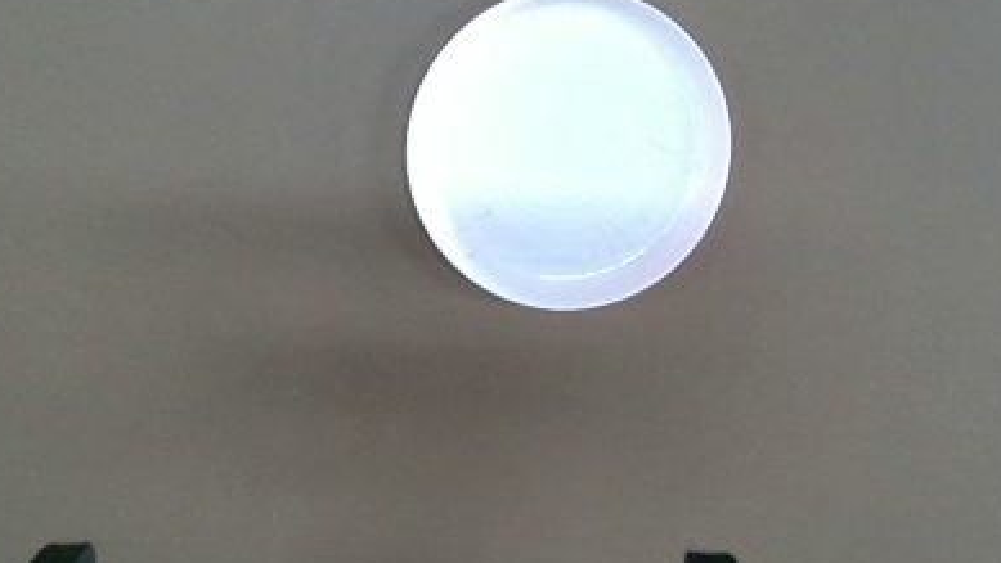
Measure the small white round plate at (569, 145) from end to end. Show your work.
Actual size ≈ 18.7 cm
Opposite edges: (452, 264), (685, 32)
Size in pixels = √((685 - 452)² + (264 - 32)²) = 329 px
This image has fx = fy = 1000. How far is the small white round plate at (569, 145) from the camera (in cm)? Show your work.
Distance = focal length · actual size / size in pixels = 1000 · 18.7 / 329 = 56.8 cm
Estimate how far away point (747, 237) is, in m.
0.599
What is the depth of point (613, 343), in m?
0.607
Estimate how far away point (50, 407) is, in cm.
59.4
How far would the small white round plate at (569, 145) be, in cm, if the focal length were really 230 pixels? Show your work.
Distance = focal length · actual size / size in pixels = 230 · 18.7 / 329 = 13.1 cm
